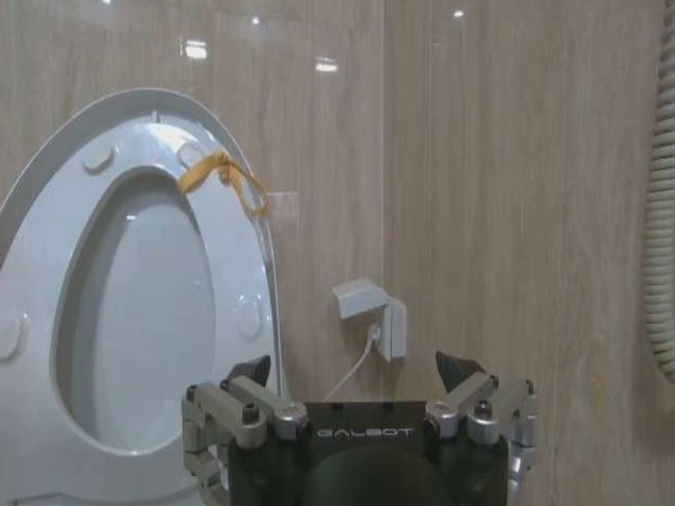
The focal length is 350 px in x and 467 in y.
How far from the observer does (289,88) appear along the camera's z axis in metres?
0.84

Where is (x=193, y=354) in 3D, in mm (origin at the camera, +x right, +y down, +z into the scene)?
(-222, 119, 538)

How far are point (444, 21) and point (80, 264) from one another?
662mm

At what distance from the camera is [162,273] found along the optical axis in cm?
54.2

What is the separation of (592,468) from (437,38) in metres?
0.57

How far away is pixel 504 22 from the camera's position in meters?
0.47

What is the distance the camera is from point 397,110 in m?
0.84

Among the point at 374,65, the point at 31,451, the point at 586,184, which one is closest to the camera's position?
the point at 586,184

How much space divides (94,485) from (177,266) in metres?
0.24

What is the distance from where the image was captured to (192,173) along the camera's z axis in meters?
0.52

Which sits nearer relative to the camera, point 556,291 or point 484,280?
point 556,291

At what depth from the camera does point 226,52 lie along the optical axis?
0.81 metres

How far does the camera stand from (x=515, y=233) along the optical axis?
1.468 ft

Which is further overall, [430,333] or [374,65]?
[374,65]

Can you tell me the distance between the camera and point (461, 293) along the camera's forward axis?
568 mm

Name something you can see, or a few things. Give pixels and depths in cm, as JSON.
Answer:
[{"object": "lid", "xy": [61, 243], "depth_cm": 47.8}]

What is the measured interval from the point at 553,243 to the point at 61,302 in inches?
24.39

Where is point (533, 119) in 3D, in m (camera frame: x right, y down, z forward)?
(0.239, -0.122, 0.419)
